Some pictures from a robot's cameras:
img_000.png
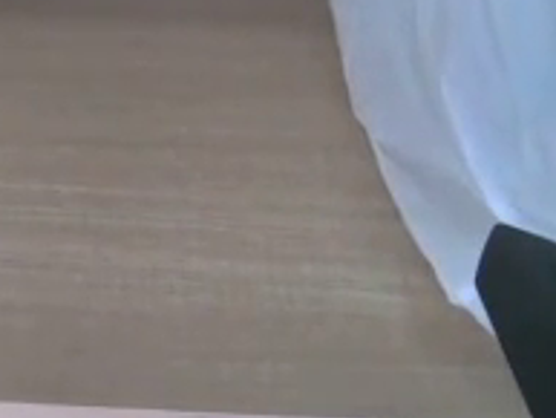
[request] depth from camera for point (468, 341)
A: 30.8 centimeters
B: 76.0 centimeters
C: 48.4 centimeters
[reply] C
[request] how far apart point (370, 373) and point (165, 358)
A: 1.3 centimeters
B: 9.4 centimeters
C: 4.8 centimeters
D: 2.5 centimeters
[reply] B
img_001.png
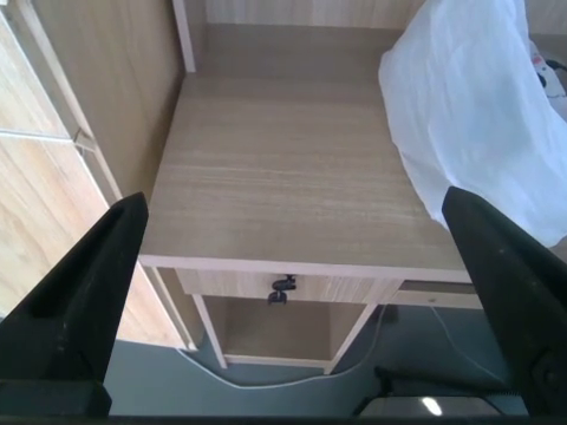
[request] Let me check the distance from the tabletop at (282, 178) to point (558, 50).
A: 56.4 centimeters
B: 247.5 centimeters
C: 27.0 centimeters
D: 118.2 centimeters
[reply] A
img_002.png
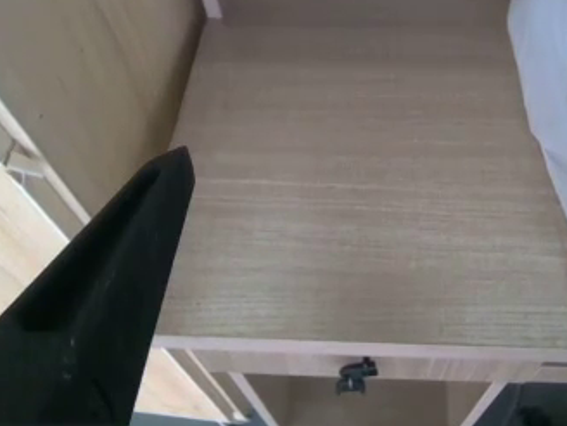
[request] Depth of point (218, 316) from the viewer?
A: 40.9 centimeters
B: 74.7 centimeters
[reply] A
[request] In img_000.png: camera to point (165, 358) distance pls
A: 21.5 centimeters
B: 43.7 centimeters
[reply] B
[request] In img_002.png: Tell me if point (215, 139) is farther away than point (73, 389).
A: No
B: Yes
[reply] B
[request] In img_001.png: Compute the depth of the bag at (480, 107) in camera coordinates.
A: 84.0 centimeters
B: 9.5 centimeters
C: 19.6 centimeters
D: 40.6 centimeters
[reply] D
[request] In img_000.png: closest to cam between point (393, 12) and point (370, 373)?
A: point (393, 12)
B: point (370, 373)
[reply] B
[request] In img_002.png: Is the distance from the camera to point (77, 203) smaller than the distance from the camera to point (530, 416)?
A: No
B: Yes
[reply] B
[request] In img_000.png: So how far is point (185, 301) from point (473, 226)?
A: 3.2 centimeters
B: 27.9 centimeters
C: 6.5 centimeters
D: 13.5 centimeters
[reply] D
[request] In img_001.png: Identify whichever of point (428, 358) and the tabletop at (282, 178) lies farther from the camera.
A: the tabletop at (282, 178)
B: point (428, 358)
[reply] B
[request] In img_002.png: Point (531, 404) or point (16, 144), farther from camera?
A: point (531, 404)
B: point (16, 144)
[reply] A
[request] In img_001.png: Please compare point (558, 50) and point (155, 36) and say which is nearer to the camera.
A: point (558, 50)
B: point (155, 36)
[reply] B
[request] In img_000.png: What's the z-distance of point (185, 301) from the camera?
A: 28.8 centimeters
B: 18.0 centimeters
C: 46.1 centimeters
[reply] C
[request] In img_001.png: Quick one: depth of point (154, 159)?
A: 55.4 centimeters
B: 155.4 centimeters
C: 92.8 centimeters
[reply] A
